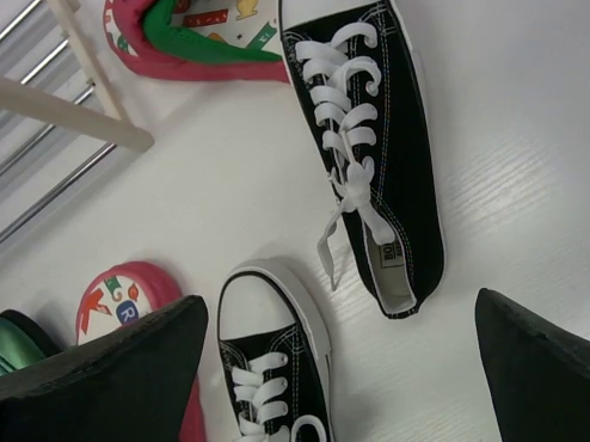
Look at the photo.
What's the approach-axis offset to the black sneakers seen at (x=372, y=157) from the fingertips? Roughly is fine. 15 cm.
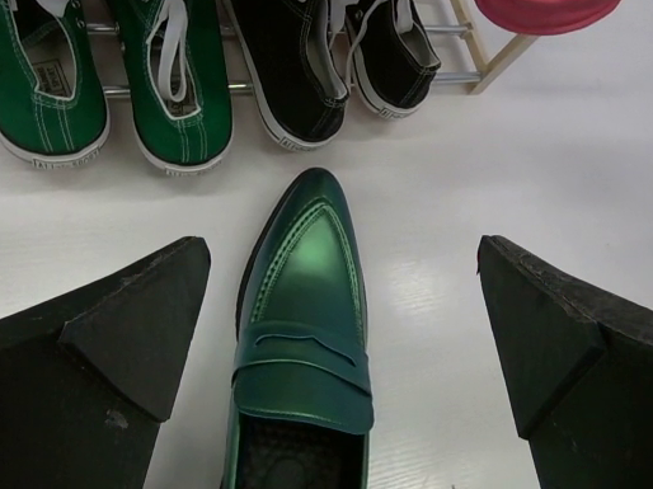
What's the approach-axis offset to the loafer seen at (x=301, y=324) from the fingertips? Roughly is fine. 5 cm.
